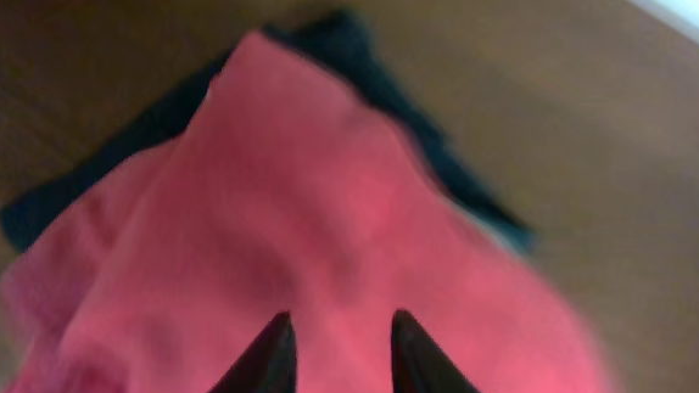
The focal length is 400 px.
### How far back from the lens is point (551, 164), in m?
0.326 m from the camera.

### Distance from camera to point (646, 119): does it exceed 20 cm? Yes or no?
yes

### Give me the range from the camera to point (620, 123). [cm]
Estimated at 34.5 cm.

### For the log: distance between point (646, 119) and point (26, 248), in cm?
approx 48.8 cm

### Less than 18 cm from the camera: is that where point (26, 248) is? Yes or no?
no

